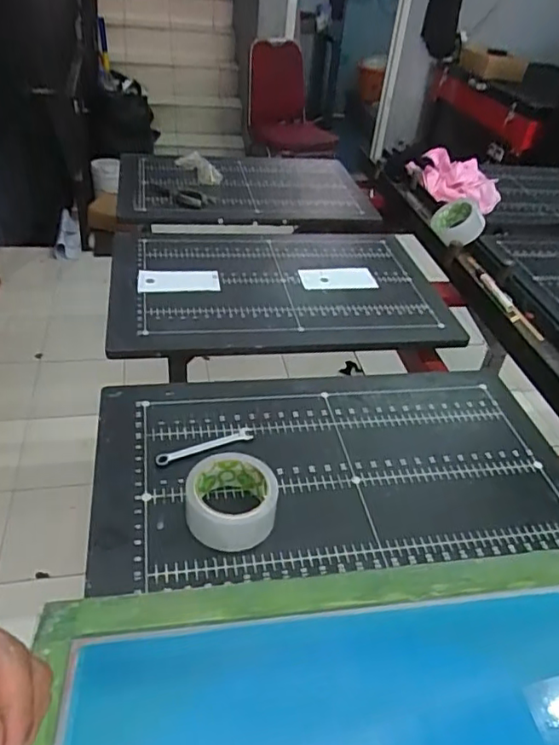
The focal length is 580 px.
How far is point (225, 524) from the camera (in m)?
0.604
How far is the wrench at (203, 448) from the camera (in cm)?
71.5
